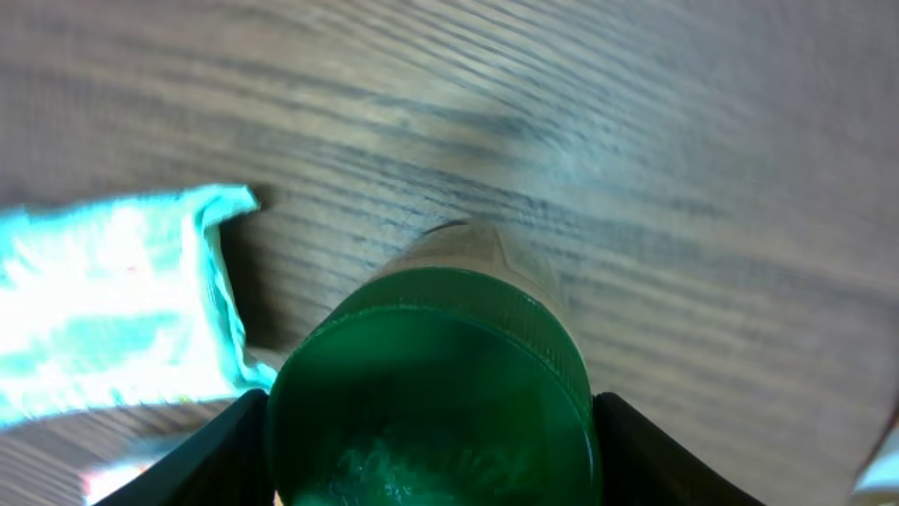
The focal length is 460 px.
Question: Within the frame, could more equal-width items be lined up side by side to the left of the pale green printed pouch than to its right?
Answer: no

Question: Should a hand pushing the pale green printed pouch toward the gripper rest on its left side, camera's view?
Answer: yes

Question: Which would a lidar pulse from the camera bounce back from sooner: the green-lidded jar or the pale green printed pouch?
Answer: the green-lidded jar

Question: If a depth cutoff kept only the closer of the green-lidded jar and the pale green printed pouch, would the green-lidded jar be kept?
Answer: yes

